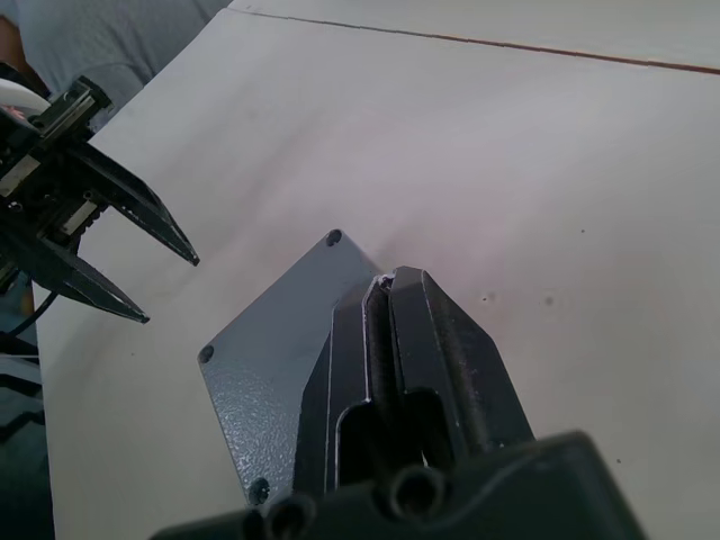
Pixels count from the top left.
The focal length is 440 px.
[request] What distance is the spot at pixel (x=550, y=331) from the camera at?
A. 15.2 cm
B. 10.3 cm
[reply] A. 15.2 cm
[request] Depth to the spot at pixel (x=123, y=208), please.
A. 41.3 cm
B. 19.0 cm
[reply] B. 19.0 cm
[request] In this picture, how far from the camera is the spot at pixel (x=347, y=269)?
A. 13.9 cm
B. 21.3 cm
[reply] A. 13.9 cm
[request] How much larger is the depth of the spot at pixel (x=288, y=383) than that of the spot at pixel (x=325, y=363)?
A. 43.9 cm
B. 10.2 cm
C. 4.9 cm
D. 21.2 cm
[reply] C. 4.9 cm
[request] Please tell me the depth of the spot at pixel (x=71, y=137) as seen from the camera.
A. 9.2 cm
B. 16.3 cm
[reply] B. 16.3 cm
